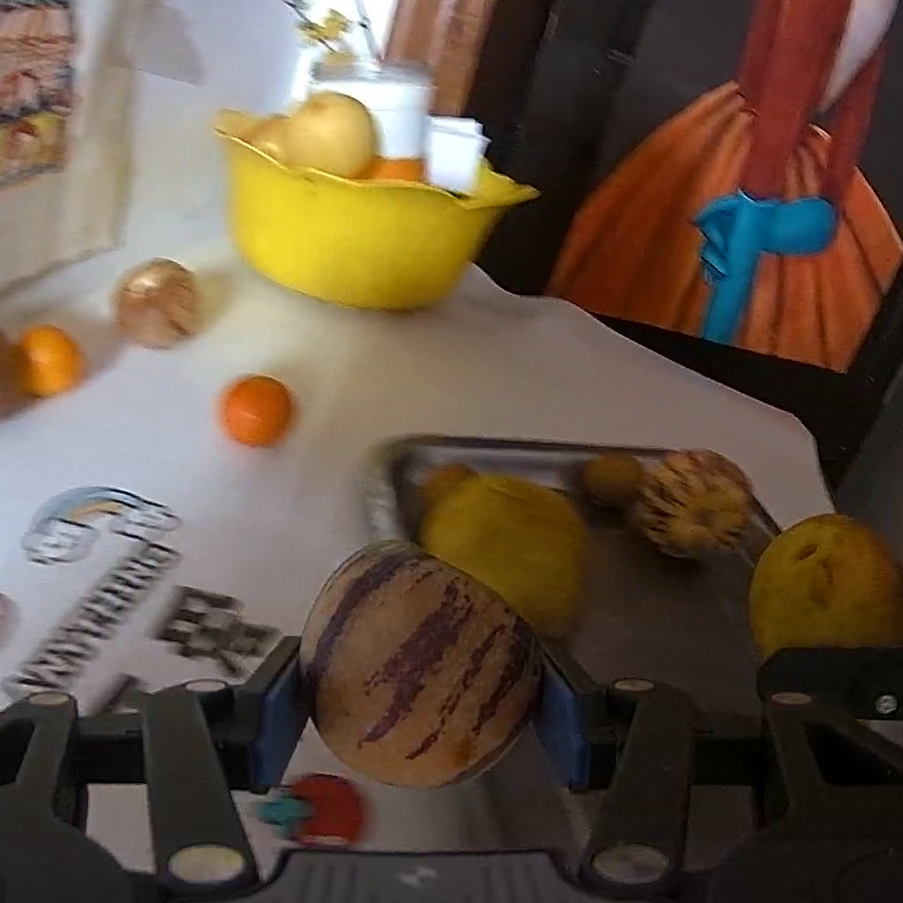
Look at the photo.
- the striped melon located at <420, 667> width: 4.5 centimetres
- the striped melon located at <420, 667> camera range: 12.4 centimetres
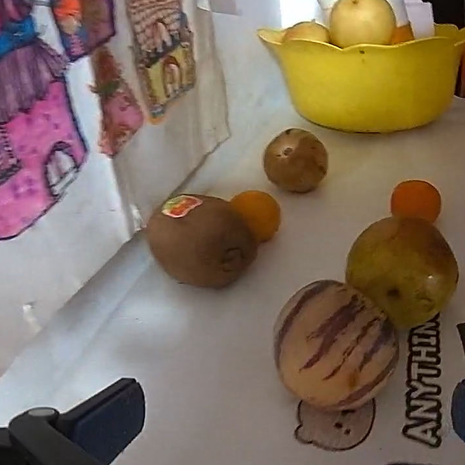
- the brown round fruit located at <201, 242> width: 5.0 centimetres
- the brown round fruit located at <201, 242> camera range: 24.2 centimetres
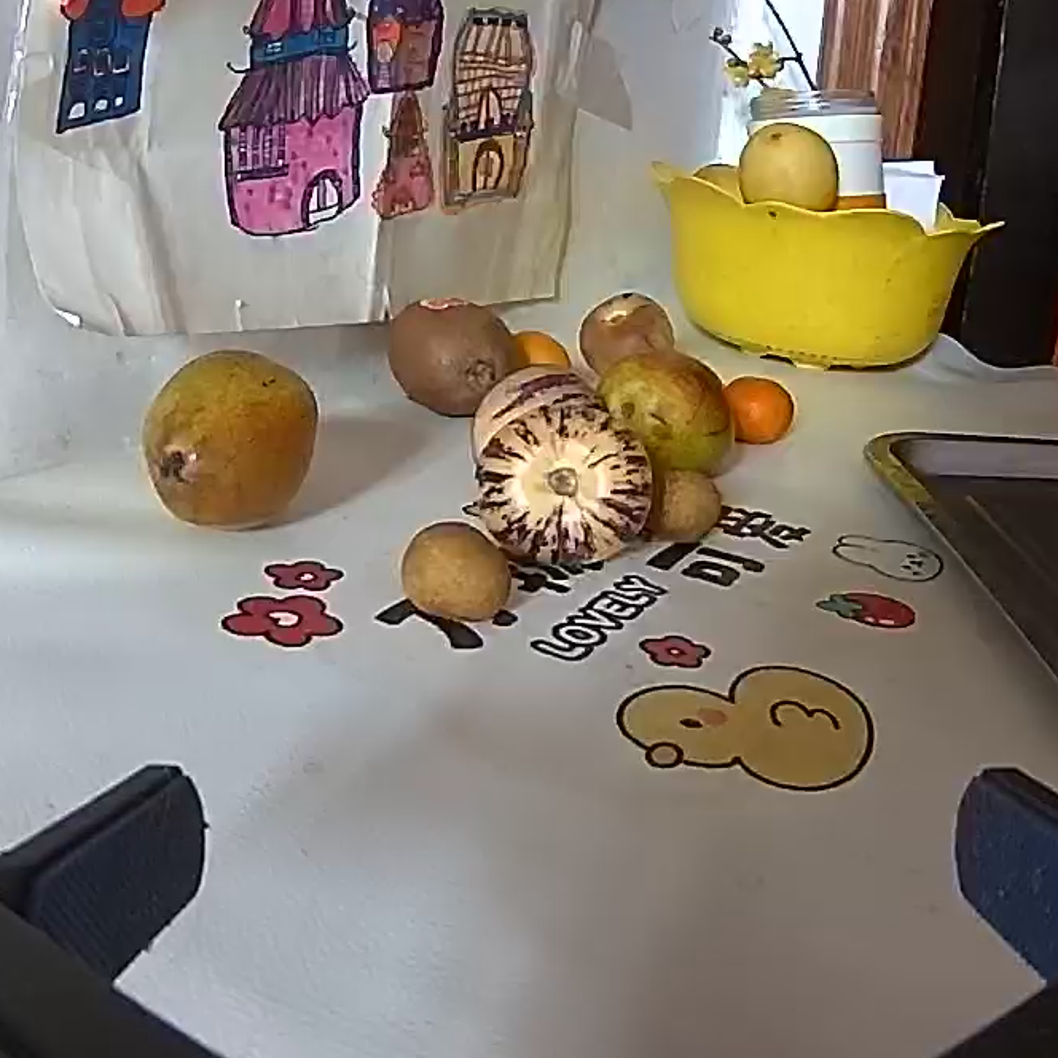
- the small brown fruit located at <450, 346> width: 5.2 centimetres
- the yellow bowl camera range: 64.7 centimetres
